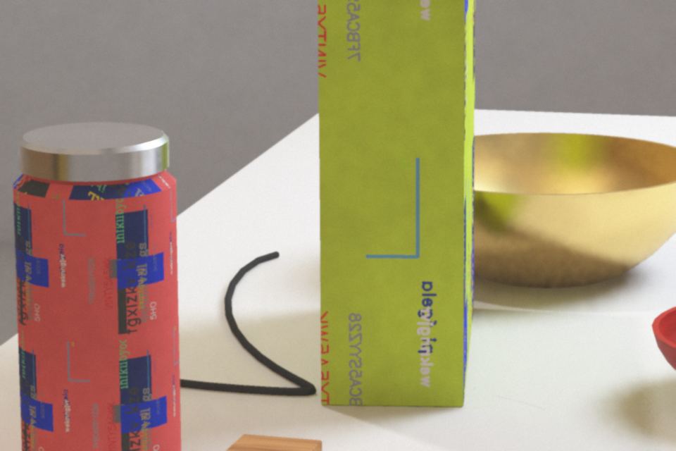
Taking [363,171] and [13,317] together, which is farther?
[13,317]

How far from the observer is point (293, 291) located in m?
1.49

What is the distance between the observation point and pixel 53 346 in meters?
1.15

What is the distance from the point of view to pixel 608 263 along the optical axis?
1.47 m

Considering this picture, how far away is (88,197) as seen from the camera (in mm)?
1130

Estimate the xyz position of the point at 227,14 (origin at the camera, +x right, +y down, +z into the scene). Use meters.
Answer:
(-0.180, -0.342, 4.561)

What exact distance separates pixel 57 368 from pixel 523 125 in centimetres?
83.7

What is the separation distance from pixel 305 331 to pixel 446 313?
0.16 m

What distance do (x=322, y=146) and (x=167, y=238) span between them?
0.405 feet

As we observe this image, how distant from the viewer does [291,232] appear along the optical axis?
1624 millimetres

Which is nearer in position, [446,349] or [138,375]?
[138,375]

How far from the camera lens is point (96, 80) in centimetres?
455.3

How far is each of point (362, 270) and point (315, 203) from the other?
1.439 ft

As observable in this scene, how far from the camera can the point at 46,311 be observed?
45.07 inches

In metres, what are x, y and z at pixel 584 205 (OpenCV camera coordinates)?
(0.125, -0.010, 1.434)

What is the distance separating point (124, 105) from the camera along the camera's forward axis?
14.989ft

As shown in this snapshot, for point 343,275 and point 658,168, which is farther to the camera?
point 658,168

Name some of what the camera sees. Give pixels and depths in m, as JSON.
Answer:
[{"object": "bowl", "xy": [569, 223], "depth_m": 1.437}]
